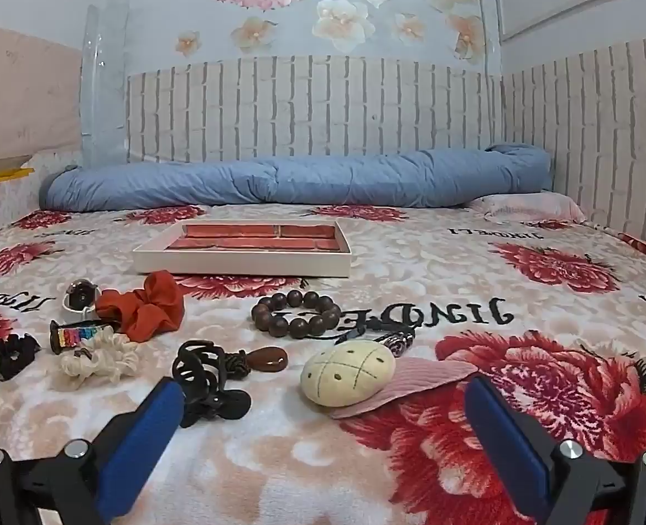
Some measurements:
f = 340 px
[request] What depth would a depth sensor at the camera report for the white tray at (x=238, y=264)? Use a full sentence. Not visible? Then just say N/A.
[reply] The distance between the lens and the white tray at (x=238, y=264) is 469 mm.
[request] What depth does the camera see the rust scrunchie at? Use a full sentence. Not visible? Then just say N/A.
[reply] The rust scrunchie appears at a camera distance of 306 mm.
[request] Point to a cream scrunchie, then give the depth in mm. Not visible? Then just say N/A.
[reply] (x=100, y=359), 220 mm
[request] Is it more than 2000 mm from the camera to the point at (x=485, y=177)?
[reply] no
